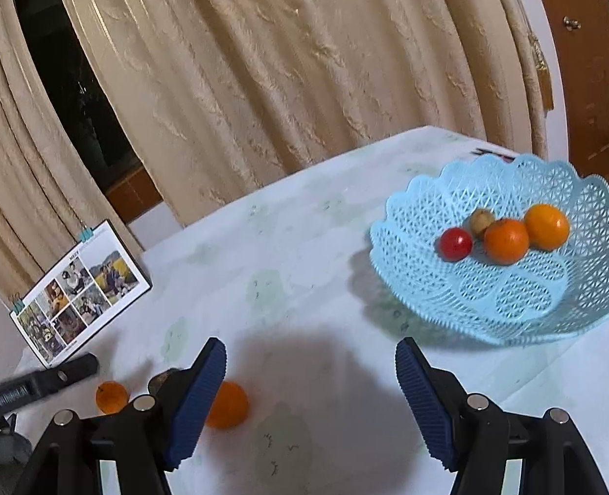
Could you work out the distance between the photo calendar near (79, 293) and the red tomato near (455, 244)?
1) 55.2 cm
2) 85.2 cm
1)
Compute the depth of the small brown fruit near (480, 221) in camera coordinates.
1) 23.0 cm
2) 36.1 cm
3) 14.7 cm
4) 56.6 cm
1)
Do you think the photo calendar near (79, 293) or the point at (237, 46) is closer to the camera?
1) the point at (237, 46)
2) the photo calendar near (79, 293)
2)
